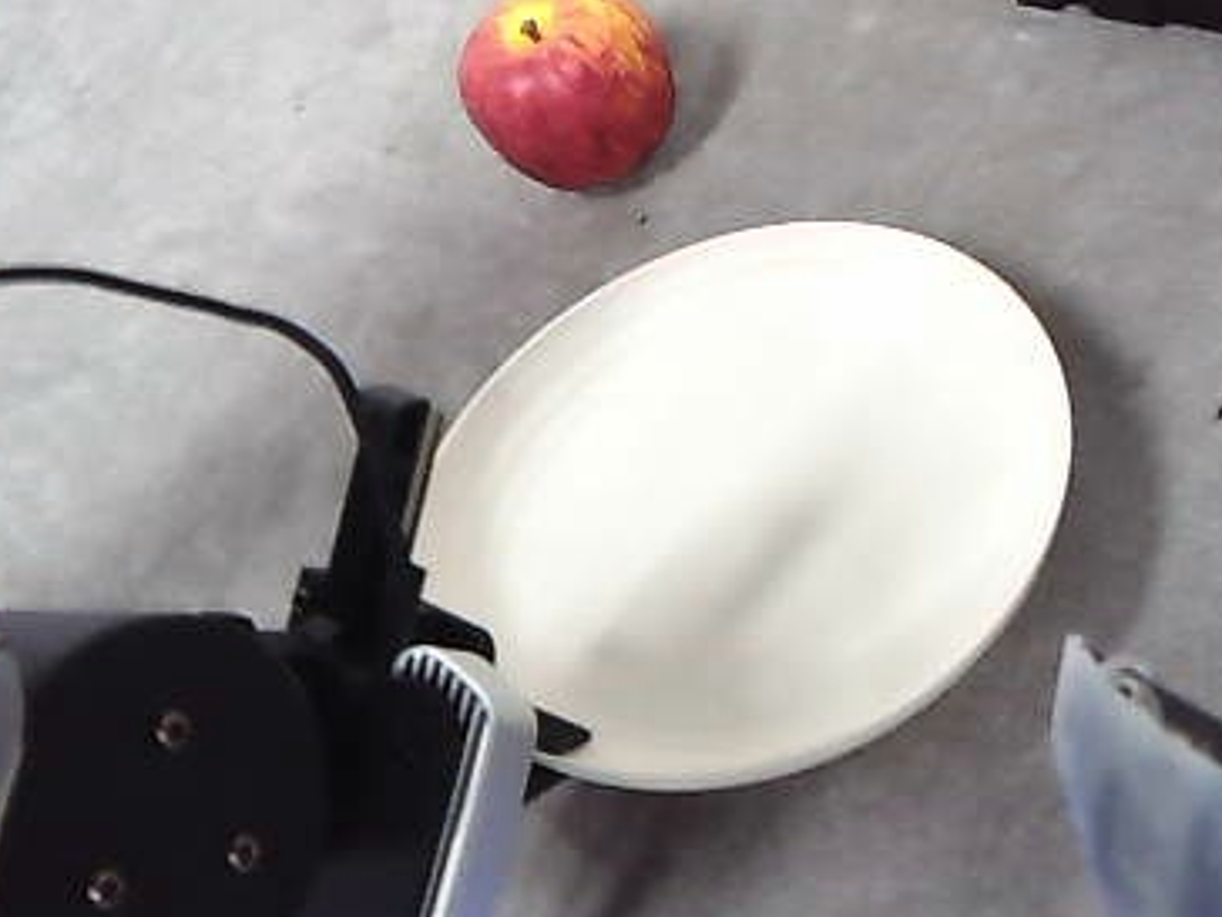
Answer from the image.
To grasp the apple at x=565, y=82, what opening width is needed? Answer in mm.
Something like 75 mm.
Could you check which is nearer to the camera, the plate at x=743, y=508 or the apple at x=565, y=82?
The plate, it seems.
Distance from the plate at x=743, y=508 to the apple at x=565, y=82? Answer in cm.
Just about 16.5 cm.
